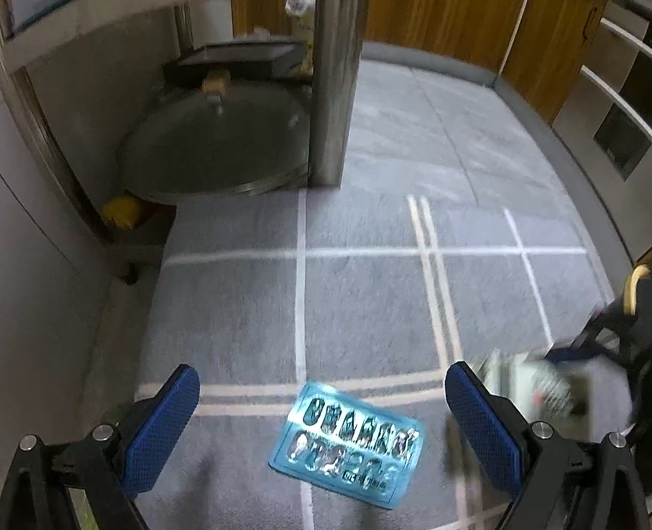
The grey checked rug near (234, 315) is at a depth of 231 millimeters.
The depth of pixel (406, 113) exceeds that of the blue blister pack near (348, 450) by 698 millimeters.
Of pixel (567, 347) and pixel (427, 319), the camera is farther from pixel (427, 319).
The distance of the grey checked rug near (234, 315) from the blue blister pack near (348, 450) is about 133 millimeters.
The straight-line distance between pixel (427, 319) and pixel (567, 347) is 122 millimeters.
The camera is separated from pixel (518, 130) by 954 millimeters.
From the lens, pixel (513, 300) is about 262 millimeters away.
